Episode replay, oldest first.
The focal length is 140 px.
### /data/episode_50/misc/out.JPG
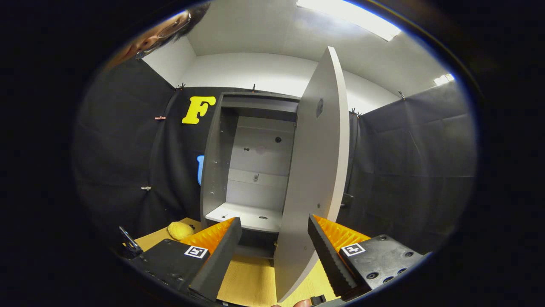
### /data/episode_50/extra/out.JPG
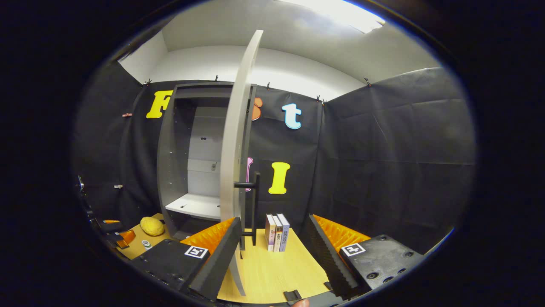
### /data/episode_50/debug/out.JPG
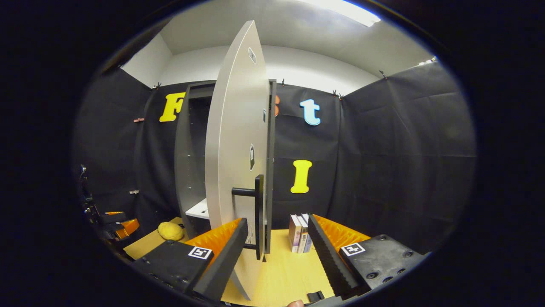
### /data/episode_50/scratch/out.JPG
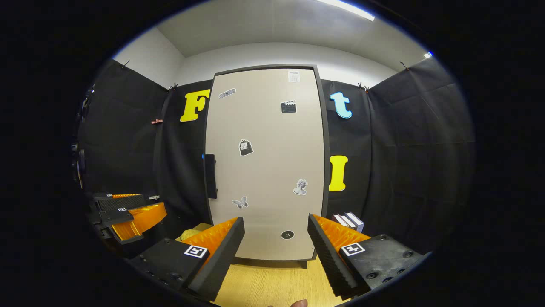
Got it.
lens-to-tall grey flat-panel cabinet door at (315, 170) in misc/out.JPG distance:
0.27 m
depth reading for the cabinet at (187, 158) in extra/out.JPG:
0.85 m
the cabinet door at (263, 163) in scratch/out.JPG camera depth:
0.41 m
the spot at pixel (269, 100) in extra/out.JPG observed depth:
1.16 m
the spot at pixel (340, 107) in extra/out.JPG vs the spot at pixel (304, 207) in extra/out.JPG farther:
the spot at pixel (304, 207) in extra/out.JPG
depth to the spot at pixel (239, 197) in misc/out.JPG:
0.96 m
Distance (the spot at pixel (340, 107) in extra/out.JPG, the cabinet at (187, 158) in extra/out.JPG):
1.40 m
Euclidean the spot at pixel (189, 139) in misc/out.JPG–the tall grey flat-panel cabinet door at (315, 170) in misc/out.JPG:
1.14 m
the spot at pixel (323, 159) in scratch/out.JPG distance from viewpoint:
0.38 m
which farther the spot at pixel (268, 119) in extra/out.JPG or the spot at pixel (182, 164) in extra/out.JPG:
the spot at pixel (268, 119) in extra/out.JPG
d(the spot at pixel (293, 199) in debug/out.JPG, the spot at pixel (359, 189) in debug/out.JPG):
0.60 m
